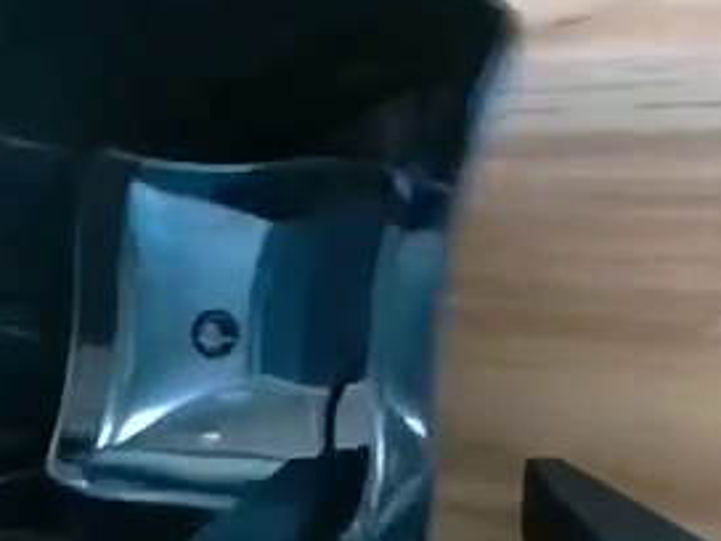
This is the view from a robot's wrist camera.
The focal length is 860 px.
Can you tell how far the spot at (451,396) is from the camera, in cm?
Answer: 12.4 cm.
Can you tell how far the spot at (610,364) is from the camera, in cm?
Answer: 11.8 cm.
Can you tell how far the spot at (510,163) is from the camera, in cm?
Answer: 12.7 cm.
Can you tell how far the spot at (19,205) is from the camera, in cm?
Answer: 13.8 cm.
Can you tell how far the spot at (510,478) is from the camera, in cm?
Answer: 11.9 cm.
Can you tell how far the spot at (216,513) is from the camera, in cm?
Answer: 12.5 cm.
